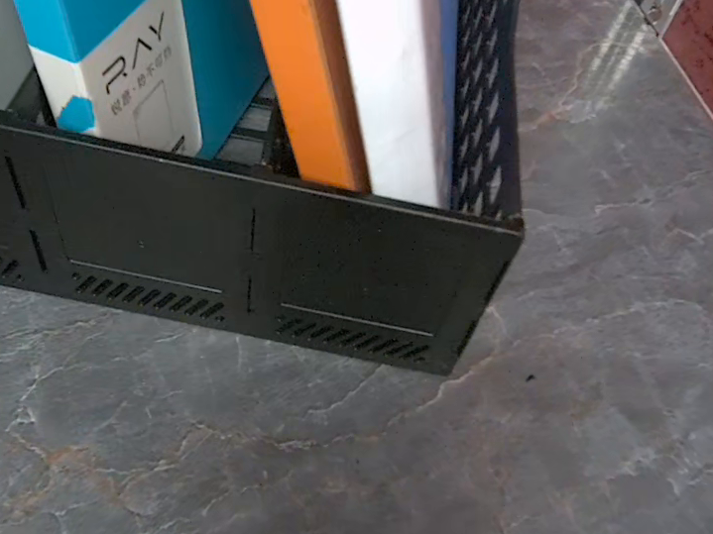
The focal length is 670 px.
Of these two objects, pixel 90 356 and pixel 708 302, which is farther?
pixel 708 302

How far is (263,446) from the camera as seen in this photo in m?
0.25

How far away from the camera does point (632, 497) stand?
26.6 centimetres

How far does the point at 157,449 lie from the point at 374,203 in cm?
11.9

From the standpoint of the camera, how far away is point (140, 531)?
226 mm

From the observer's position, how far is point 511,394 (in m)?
0.28

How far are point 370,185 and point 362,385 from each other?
0.08 m

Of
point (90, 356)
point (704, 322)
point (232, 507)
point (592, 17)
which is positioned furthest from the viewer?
point (592, 17)

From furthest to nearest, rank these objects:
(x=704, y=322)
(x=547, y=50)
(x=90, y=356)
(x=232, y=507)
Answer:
(x=547, y=50)
(x=704, y=322)
(x=90, y=356)
(x=232, y=507)

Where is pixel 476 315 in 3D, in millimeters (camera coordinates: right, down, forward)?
(43, 16, 248)

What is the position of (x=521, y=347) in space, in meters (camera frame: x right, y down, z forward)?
(0.071, 0.032, 0.296)

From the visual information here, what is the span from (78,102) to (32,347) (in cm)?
9.8

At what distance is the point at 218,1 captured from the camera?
0.27 metres

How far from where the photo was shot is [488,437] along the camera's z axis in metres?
0.27

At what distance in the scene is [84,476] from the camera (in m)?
0.23

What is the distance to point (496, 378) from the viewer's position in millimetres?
285

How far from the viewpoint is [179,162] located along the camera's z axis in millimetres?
203

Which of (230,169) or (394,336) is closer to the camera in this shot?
(230,169)

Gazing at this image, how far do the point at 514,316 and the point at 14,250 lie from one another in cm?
21.0

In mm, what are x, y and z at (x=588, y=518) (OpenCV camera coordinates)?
(87, 88, 258)

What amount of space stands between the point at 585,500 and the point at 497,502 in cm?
3.5

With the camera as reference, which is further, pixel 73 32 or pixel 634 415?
pixel 634 415

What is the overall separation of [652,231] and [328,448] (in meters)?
0.20
